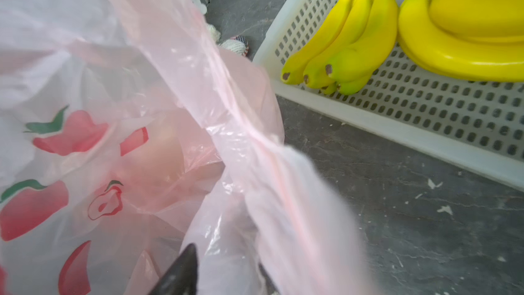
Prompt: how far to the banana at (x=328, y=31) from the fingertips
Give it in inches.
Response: Around 10.3 in, I'd say.

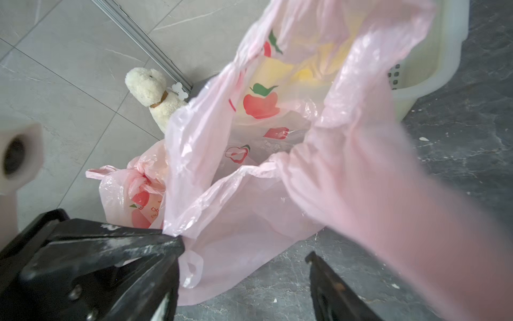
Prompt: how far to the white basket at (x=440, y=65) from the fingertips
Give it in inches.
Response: Around 9.5 in, I'd say.

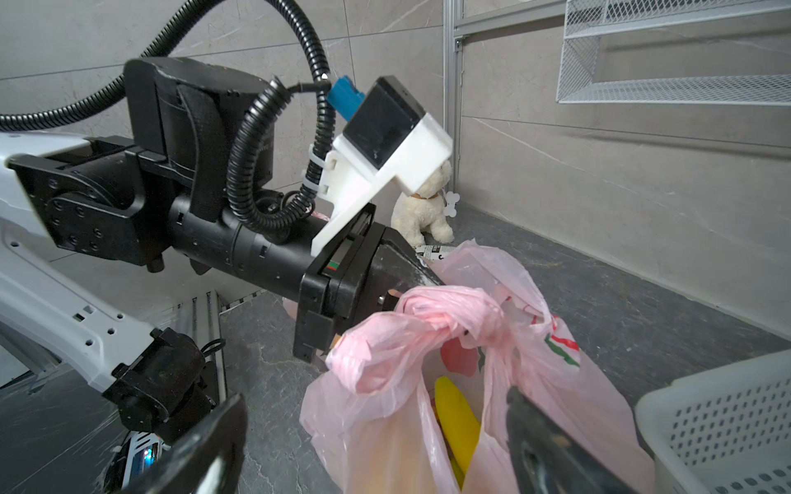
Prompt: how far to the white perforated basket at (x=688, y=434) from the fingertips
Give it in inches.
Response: Around 13.8 in, I'd say.

